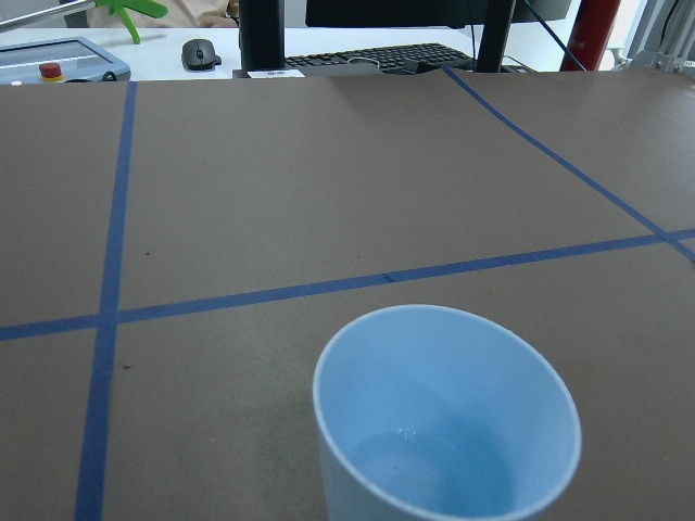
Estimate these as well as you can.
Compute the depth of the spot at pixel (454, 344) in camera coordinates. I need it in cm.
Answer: 18.2 centimetres
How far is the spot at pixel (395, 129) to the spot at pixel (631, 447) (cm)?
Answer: 37.6 centimetres
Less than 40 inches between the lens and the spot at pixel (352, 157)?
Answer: yep
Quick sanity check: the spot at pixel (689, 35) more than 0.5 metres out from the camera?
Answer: yep
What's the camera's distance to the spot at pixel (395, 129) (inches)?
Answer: 20.7 inches
